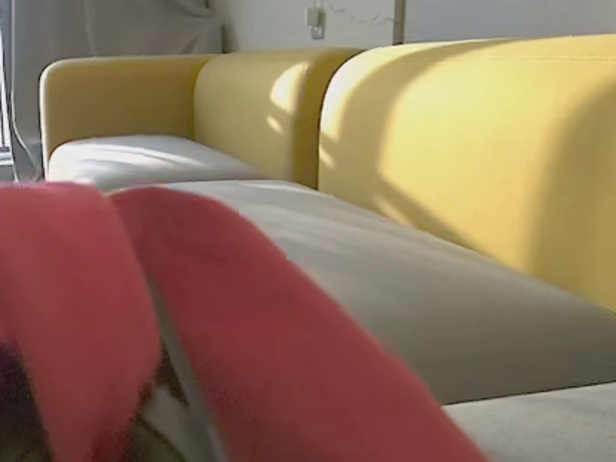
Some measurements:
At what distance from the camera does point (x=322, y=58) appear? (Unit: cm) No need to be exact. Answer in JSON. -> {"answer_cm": 195}
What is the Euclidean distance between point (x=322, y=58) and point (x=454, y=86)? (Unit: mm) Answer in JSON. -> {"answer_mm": 665}
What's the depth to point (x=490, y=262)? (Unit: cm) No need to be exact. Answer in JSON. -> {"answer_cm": 119}
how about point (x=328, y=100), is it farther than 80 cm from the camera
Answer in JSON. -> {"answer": true}
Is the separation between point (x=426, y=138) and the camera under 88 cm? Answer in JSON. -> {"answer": false}
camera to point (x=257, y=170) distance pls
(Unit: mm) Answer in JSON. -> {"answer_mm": 2045}
